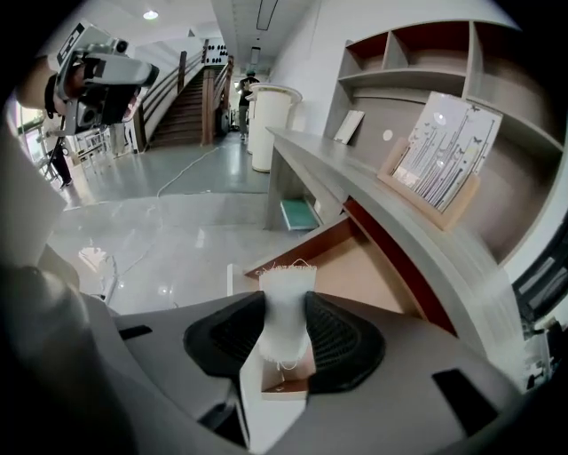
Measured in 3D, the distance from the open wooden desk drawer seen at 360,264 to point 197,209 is 102 cm.
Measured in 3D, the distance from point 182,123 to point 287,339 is 334 cm.
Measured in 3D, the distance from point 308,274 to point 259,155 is 129 cm.
